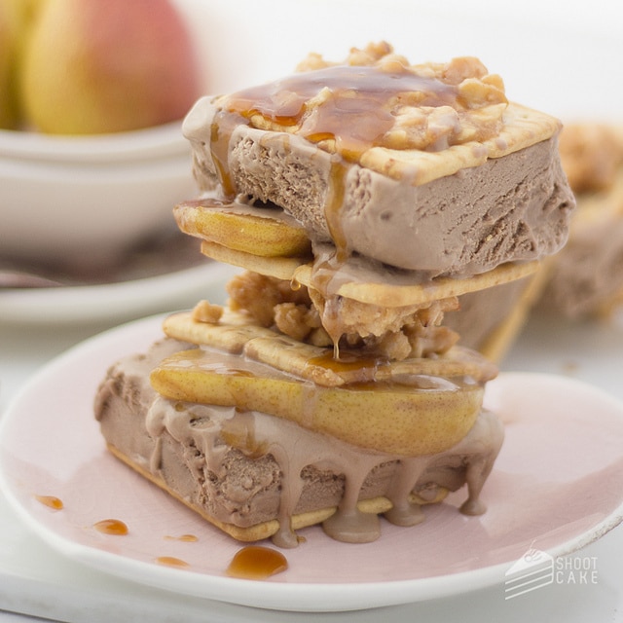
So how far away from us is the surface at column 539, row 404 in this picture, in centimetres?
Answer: 39.4 centimetres
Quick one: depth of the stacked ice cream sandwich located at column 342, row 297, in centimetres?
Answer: 31.4 centimetres
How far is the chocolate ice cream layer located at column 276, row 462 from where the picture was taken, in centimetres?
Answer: 33.2 centimetres
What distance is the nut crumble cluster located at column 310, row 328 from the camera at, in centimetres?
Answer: 34.5 centimetres
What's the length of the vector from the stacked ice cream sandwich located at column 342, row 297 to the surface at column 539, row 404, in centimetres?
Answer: 10.0 centimetres
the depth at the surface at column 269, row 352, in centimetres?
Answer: 33.8 centimetres
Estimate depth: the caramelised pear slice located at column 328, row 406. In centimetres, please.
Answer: 33.1 centimetres
